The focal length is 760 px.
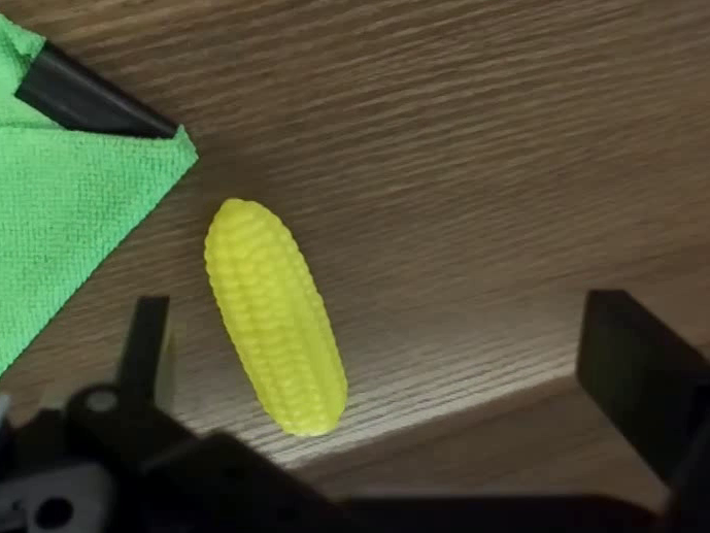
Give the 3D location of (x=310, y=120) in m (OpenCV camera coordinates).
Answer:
(-0.015, -0.049, 0.253)

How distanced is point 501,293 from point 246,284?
112mm

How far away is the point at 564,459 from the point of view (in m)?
0.325

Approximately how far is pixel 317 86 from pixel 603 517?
18.1cm

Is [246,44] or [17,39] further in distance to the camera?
[246,44]

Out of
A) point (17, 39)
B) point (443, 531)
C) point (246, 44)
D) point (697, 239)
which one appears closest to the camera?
point (443, 531)

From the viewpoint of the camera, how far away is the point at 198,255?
26.2cm

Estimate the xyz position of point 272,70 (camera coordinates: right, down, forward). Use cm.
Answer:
(-2.7, -6.4, 24.5)

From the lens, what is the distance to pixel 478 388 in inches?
12.12

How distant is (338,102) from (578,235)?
0.341ft

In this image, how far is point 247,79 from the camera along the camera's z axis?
24.4 centimetres

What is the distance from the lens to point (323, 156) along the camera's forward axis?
0.849 ft

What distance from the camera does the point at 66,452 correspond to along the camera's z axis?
10.7 cm

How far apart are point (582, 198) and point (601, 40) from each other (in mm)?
55

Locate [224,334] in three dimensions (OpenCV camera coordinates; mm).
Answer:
(-48, 25, 274)

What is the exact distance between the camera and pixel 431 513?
0.317 feet

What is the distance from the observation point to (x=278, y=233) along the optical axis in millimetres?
226

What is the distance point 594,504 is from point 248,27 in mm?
185

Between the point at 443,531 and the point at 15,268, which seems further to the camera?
the point at 15,268

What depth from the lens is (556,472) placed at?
327 millimetres

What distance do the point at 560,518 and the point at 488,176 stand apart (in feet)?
0.619

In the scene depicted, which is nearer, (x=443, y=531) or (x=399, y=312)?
(x=443, y=531)

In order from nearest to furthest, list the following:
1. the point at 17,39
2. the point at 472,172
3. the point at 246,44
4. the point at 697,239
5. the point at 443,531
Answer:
the point at 443,531
the point at 17,39
the point at 246,44
the point at 472,172
the point at 697,239
